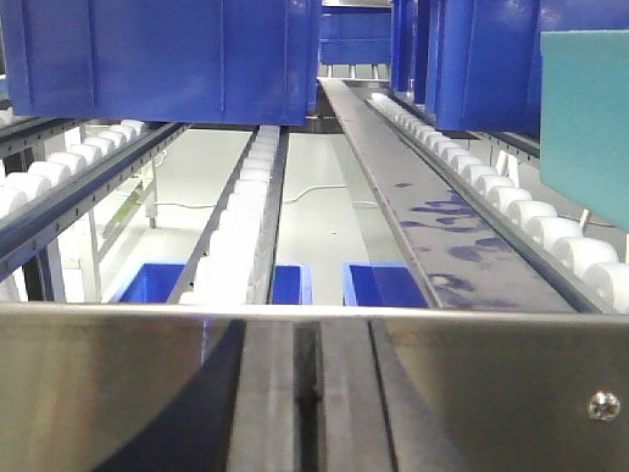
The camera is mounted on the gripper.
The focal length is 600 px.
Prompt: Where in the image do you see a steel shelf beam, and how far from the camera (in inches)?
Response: (x=66, y=409), 6.0 in

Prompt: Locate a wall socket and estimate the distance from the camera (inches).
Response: I don't see a wall socket.

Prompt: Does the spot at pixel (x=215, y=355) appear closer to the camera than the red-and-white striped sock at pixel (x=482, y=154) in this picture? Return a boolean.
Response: I can't tell, because I don't see any red-and-white striped sock.

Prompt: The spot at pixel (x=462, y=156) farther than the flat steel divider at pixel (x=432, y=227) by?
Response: 7.6 in.

